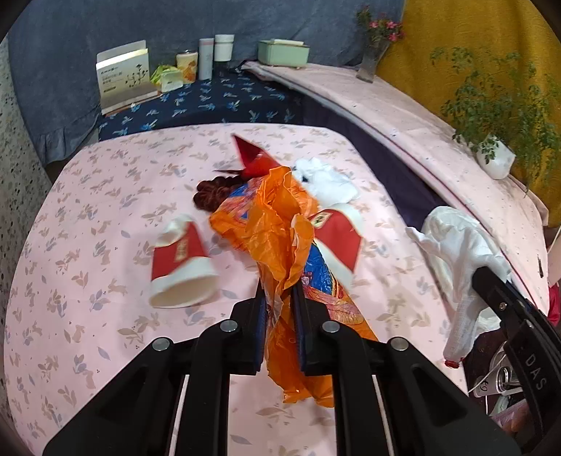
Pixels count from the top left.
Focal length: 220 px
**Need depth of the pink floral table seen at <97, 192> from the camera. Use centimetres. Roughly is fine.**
The depth is 29 cm.

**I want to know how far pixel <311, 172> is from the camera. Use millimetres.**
I'd estimate 335 mm.

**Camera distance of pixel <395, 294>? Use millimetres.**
The depth is 251 mm.

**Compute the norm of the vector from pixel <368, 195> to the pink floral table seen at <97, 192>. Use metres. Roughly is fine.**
About 0.47 m apart.

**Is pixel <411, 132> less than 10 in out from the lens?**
No.

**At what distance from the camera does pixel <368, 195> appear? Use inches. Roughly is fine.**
Somewhere near 14 in.

